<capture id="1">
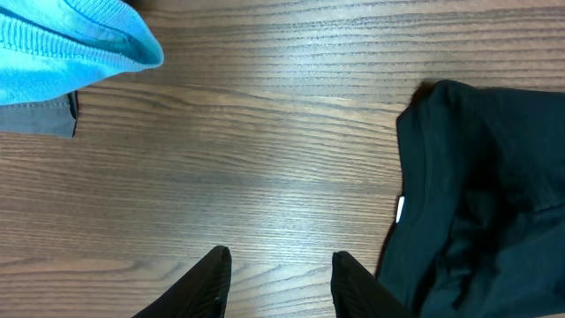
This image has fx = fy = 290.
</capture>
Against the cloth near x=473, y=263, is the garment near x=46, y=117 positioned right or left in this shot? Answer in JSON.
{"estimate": "left"}
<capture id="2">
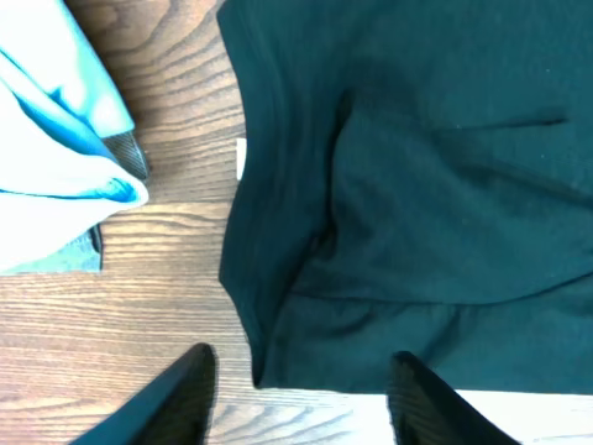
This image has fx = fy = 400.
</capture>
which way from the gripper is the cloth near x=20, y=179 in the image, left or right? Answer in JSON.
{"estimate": "left"}
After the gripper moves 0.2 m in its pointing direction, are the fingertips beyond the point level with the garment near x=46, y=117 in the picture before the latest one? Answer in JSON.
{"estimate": true}
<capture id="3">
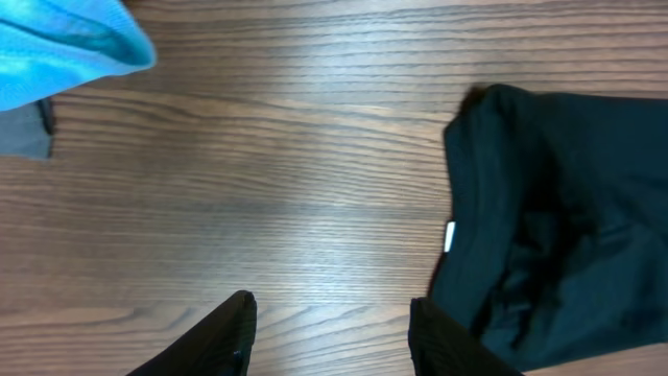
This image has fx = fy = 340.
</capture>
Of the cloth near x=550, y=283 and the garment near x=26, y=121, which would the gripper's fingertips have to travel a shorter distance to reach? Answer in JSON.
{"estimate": "garment"}
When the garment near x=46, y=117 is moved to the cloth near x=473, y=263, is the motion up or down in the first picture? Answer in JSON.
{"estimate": "down"}
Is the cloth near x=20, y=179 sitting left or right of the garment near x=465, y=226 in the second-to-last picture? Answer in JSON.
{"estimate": "left"}
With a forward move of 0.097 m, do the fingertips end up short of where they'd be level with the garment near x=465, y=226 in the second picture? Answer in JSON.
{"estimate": true}
